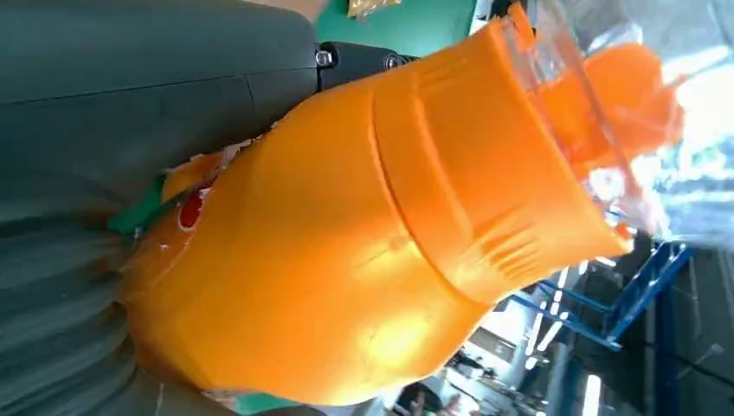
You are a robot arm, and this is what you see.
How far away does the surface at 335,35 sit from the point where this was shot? 16.0 in.
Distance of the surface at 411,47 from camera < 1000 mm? Yes.
